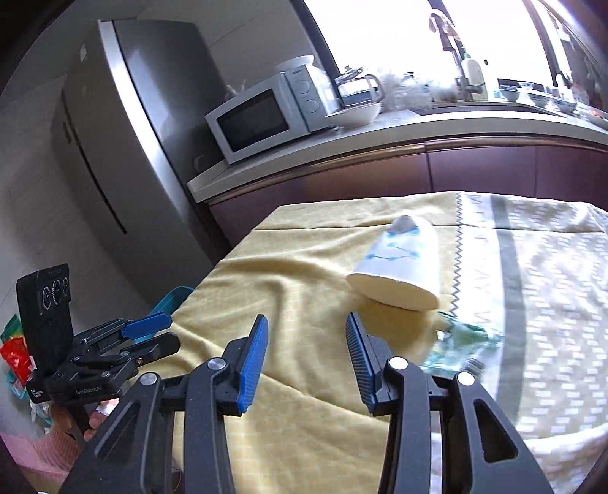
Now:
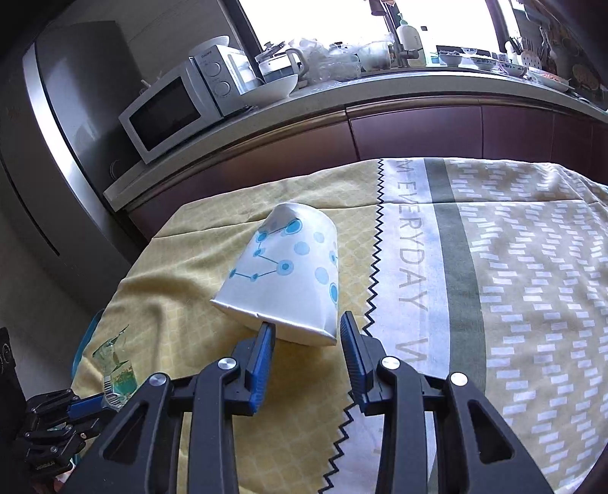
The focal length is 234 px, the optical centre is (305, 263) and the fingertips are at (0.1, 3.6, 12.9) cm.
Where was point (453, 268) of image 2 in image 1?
[507, 271]
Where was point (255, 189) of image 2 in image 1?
[356, 202]
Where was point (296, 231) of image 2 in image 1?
[418, 234]
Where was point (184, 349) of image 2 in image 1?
[309, 314]
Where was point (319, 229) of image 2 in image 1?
[430, 235]
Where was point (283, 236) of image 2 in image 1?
[409, 236]
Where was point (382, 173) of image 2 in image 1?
[460, 203]
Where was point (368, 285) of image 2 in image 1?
[453, 277]
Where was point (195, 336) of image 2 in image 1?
[321, 305]
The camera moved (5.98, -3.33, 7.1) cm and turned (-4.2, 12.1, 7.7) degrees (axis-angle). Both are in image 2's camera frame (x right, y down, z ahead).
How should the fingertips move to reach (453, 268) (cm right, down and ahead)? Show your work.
Same point in image 1: (507, 271)
Lens distortion: too large to triangulate
Estimated depth ≈ 13.6 cm
Right of the camera ≈ 10.0 cm
Down from the camera ≈ 0.3 cm
From the fingertips = (right, down, depth) - fingertips = (10.0, 0.3, 13.6) - (0.1, 3.6, 12.9) = (9.9, -3.3, 0.7) cm
Between the fingers? no
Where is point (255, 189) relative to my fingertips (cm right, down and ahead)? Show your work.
Same point in image 1: (356, 202)
Lens distortion: too large to triangulate
Estimated depth ≈ 31.6 cm
Right of the camera ≈ -7.2 cm
Down from the camera ≈ -10.6 cm
From the fingertips = (right, down, depth) - fingertips = (-7.2, -10.6, 31.6) - (0.1, 3.6, 12.9) = (-7.3, -14.2, 18.7) cm
Between the fingers? no
